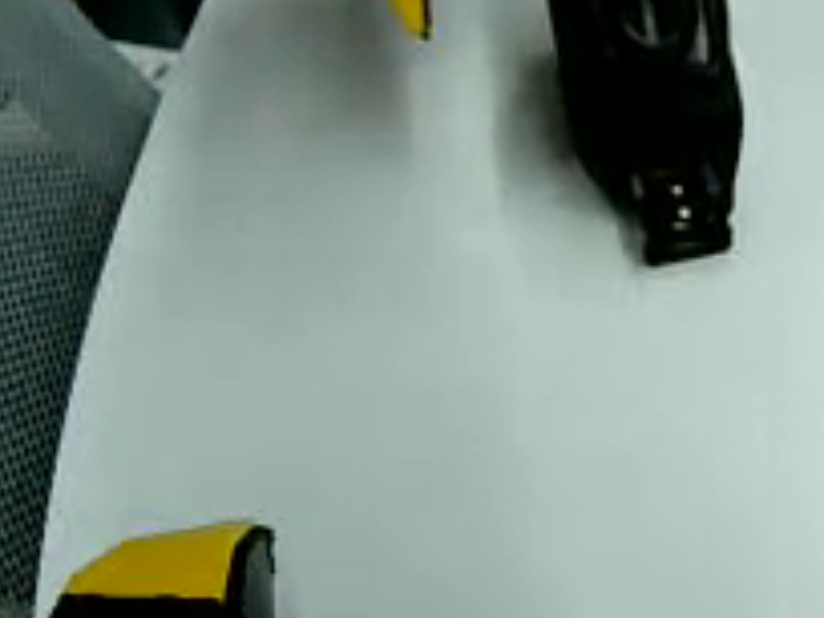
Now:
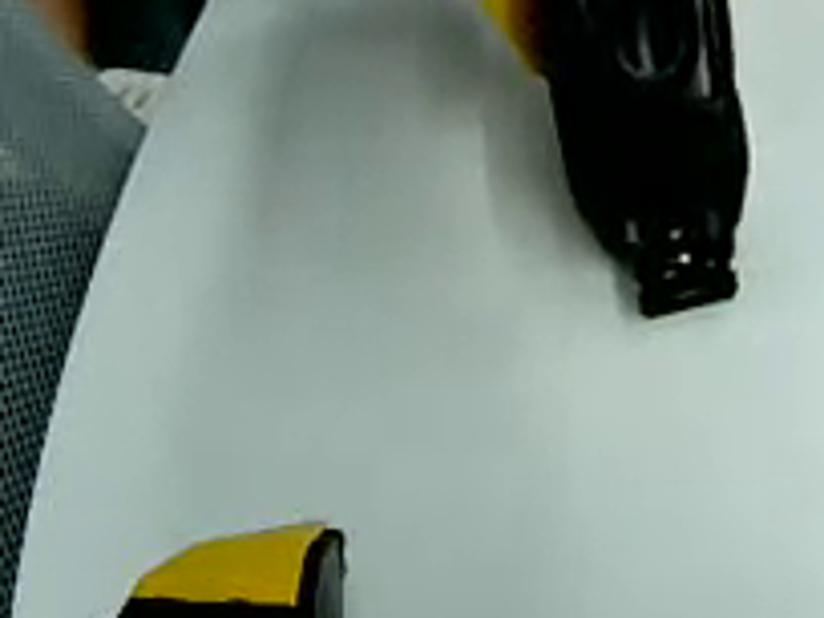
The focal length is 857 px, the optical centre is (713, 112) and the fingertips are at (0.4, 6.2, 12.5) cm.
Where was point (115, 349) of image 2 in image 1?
[134, 315]
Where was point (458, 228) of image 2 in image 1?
[466, 190]
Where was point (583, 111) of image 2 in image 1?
[587, 72]
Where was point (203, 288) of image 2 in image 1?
[224, 250]
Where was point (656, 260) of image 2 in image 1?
[660, 211]
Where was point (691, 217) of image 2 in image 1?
[691, 171]
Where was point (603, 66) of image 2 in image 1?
[611, 34]
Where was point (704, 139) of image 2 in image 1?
[702, 96]
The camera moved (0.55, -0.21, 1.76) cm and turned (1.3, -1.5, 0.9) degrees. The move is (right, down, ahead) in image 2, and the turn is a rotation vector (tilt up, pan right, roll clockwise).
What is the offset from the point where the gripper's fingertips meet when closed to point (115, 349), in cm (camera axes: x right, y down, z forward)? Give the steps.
In image 1: (134, 315)
Lens distortion: too large to triangulate
Depth ≈ 20.5 cm
Right of the camera ≈ -18.0 cm
Down from the camera ≈ 7.1 cm
Offset = (right, down, depth) - fingertips = (-18.0, 7.1, 20.5) - (0.4, 6.2, 12.5) = (-18.4, 0.9, 8.0) cm
If I closed now, would that point be between the fingertips? no
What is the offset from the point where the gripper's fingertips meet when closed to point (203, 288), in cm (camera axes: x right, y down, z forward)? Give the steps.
In image 1: (224, 250)
Lens distortion: too large to triangulate
Depth ≈ 22.3 cm
Right of the camera ≈ -15.4 cm
Down from the camera ≈ 5.3 cm
Offset = (right, down, depth) - fingertips = (-15.4, 5.3, 22.3) - (0.4, 6.2, 12.5) = (-15.8, -0.9, 9.8) cm
If I closed now, would that point be between the fingertips? no
